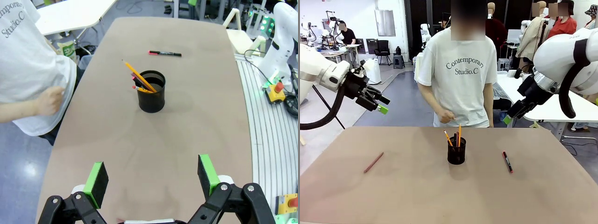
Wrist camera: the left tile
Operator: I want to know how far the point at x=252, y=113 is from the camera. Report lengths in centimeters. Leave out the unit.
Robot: 65.0
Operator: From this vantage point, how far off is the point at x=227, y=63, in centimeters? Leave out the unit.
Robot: 61.3
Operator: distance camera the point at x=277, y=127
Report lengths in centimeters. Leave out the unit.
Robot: 60.6
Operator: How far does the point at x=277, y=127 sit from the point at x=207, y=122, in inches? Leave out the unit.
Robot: 16.5
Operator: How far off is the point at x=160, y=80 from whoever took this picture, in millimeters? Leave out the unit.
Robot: 469
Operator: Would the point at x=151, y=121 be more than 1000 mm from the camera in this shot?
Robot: no
